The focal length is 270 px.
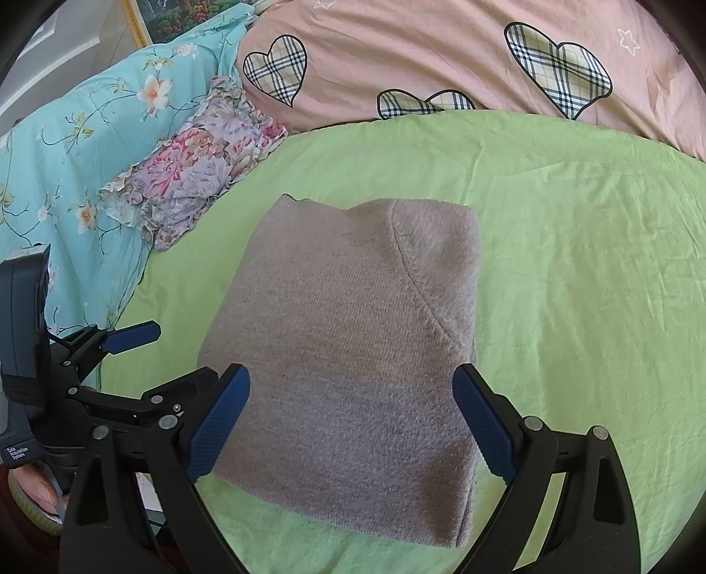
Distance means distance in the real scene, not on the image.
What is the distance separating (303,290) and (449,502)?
0.173m

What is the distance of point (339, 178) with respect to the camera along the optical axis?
0.409 m

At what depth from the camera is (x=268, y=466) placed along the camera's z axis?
14.4 centimetres

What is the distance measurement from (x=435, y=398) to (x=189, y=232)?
0.565 metres

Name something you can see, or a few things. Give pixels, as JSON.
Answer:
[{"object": "turquoise flowered cover", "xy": [66, 146]}]

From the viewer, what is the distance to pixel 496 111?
1.179 feet

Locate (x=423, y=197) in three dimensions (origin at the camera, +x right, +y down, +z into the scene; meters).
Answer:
(0.095, -0.121, 0.327)

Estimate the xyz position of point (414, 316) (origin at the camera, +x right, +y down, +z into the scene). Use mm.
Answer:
(42, 17, 172)

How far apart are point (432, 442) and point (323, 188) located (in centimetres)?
38.2

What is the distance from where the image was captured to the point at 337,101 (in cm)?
48.9

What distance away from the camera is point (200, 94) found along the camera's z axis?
482mm

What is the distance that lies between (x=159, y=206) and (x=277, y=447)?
1.869 ft

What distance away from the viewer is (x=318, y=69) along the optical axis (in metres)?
0.430

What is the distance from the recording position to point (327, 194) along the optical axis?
15.57 inches

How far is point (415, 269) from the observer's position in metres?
0.198

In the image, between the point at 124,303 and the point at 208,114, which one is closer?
the point at 124,303

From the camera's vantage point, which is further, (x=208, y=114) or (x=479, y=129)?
(x=208, y=114)

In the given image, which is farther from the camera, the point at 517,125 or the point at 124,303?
the point at 124,303
